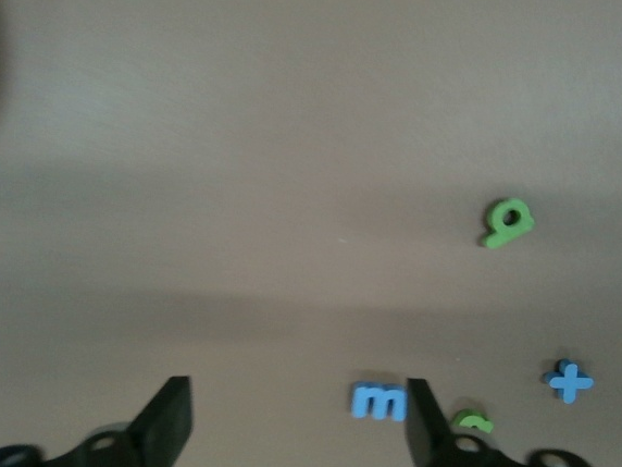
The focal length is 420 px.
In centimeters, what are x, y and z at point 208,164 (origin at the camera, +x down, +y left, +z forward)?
(-4.2, 6.4, 26.6)

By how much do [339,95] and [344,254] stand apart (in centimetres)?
9.8

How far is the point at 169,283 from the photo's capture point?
11.02 inches

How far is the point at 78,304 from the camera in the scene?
28.4 centimetres

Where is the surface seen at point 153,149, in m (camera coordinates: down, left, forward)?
(-0.052, 0.097, 0.265)

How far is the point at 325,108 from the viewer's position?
258 millimetres

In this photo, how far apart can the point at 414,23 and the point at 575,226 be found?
0.538 feet

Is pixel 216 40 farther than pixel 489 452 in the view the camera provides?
Yes

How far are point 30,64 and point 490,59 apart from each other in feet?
0.90

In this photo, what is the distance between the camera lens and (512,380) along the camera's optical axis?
0.944ft

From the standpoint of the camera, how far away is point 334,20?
24.9 cm

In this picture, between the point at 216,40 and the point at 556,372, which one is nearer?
the point at 216,40

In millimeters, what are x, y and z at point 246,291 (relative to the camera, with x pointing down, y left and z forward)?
(38, 43, 280)

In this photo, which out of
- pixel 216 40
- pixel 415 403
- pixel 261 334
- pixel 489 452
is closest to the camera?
pixel 489 452

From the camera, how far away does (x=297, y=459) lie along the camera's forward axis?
30.2 cm

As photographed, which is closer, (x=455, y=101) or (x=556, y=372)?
(x=455, y=101)

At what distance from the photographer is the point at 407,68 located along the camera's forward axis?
0.25 meters

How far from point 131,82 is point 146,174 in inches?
2.17

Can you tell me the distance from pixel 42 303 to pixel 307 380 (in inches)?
7.30

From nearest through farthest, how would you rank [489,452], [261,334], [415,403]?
[489,452] → [415,403] → [261,334]

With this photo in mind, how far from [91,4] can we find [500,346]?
33.4 cm

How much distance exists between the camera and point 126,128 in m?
0.26

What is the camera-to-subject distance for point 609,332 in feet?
0.92
